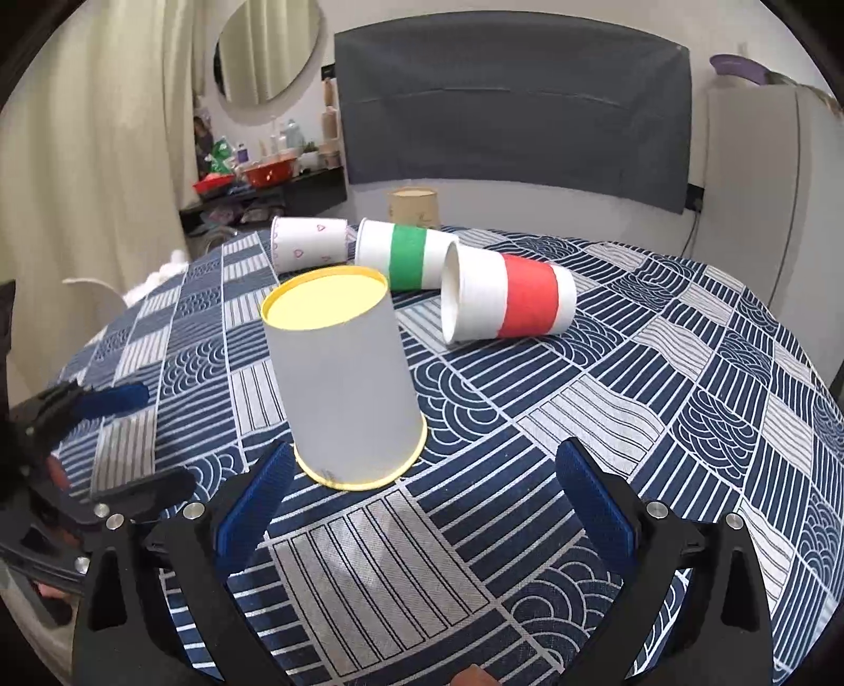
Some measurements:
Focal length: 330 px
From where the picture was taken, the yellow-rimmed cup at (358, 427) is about 132mm away.
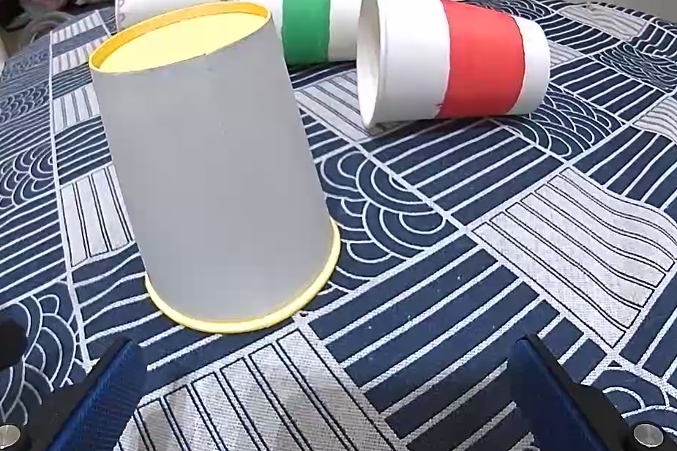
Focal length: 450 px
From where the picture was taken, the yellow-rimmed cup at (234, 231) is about 125mm away.
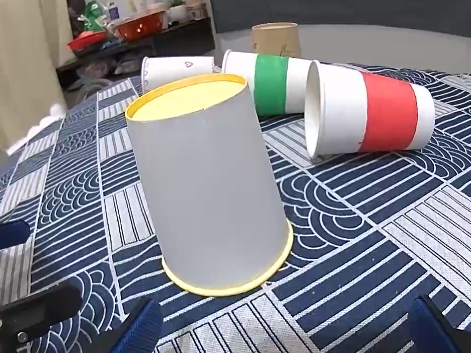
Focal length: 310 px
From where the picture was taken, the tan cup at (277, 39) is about 285mm away.
